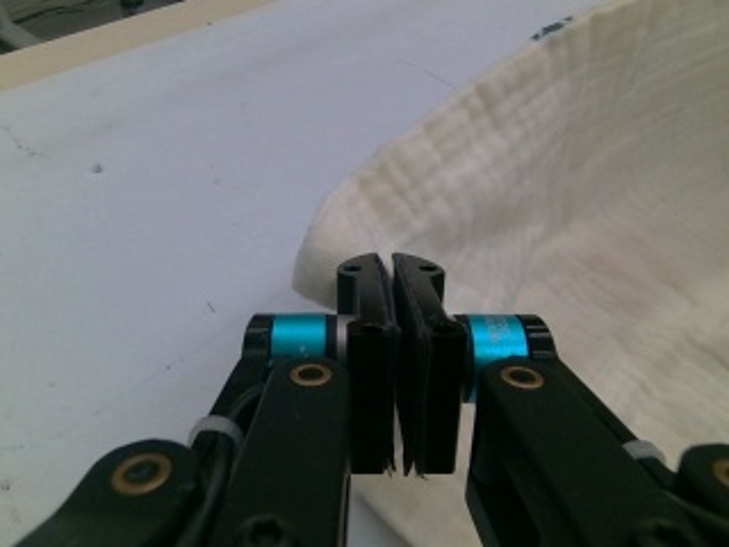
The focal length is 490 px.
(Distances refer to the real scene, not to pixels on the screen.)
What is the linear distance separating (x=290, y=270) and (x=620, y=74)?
0.149 metres

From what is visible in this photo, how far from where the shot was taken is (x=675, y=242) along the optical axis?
230mm

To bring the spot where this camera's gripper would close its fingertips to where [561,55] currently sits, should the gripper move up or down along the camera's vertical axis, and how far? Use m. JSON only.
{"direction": "up", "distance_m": 0.082}

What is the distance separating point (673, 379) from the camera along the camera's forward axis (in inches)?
7.44

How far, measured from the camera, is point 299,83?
29.0 centimetres

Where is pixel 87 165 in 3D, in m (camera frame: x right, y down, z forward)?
(-0.134, -0.053, 0.230)

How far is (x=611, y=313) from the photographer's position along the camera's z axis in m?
0.204

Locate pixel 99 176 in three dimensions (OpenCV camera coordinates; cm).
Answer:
(-12.7, -4.6, 22.7)

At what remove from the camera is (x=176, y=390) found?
16.5 centimetres

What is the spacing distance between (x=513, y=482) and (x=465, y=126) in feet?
0.417

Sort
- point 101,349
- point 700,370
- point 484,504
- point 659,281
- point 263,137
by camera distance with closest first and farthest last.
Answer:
point 484,504, point 101,349, point 700,370, point 659,281, point 263,137

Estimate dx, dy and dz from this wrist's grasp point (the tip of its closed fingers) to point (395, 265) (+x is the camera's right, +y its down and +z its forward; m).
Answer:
(0.003, -0.008, 0.000)

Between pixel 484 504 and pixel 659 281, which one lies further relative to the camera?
pixel 659 281

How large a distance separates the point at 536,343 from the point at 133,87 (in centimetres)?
27.6

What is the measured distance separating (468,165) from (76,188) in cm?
17.7

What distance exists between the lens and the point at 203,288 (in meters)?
0.192

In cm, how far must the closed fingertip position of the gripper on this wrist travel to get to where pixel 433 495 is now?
7.6

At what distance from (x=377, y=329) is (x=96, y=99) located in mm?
258

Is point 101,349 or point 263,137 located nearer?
point 101,349

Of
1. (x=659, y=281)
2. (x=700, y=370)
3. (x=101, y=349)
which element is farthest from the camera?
(x=659, y=281)

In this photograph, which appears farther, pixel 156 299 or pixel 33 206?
pixel 33 206

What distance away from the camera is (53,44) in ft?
0.990

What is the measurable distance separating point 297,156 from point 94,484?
0.212 m

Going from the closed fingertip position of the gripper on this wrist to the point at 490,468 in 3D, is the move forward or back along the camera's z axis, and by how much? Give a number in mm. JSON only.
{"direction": "back", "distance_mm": 40}

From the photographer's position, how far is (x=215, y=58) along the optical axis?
30.0 cm

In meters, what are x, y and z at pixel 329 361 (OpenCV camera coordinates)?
(-0.005, 0.013, 0.074)

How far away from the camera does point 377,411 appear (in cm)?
8.3
